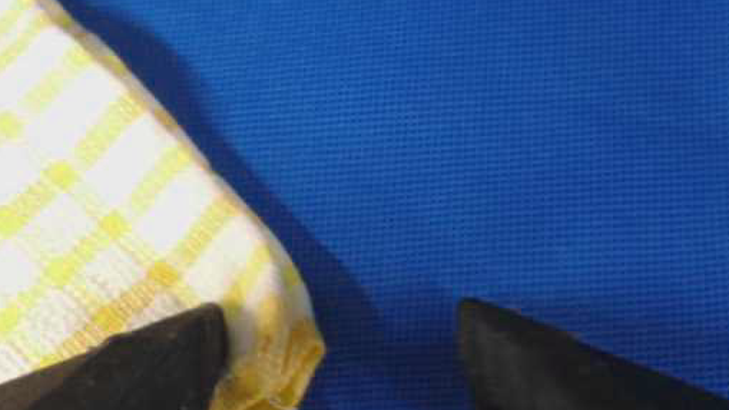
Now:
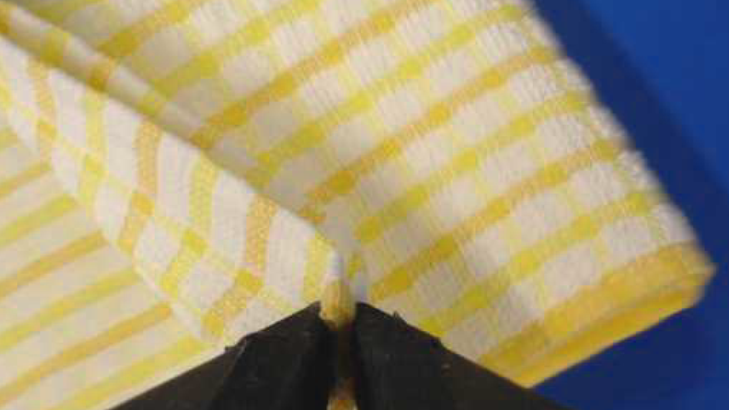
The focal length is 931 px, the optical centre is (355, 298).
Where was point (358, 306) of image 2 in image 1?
on the gripper
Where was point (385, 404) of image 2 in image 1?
on the gripper
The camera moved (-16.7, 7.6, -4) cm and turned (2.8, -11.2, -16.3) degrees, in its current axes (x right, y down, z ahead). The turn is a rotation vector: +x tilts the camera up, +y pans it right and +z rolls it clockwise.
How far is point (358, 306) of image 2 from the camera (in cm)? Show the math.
Same point in image 1: it moves with the camera, so can't triangulate
Estimated depth ~ 15.0 cm
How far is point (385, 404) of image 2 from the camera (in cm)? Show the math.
Same point in image 1: it moves with the camera, so can't triangulate
Estimated depth ~ 10.4 cm
